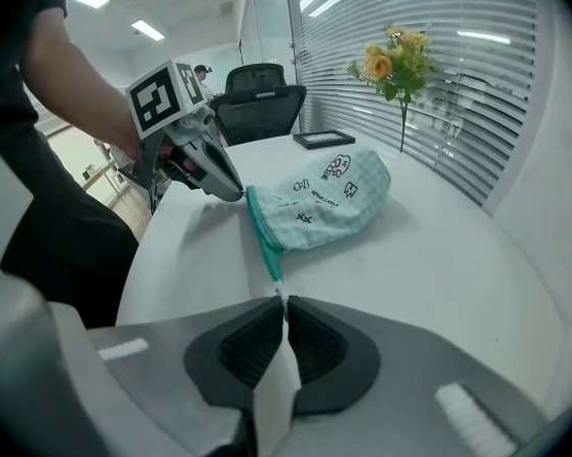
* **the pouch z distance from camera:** 191 millimeters
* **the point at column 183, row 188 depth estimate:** 307 millimeters
